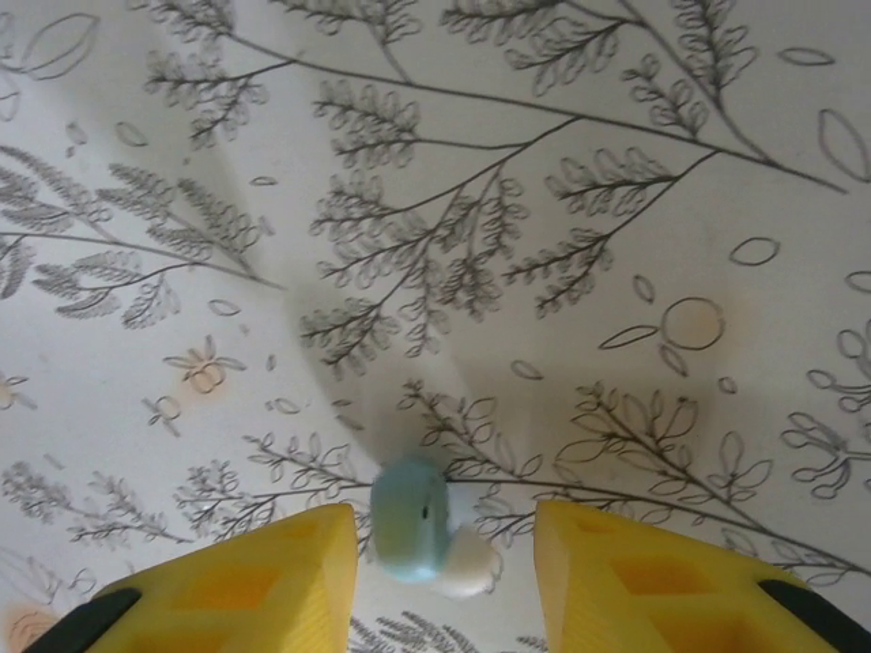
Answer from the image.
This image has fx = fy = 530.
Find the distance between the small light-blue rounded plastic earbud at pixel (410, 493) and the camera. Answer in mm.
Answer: 100
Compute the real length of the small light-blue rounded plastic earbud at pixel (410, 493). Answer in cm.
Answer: 2.4
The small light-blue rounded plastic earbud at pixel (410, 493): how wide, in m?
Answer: 0.014
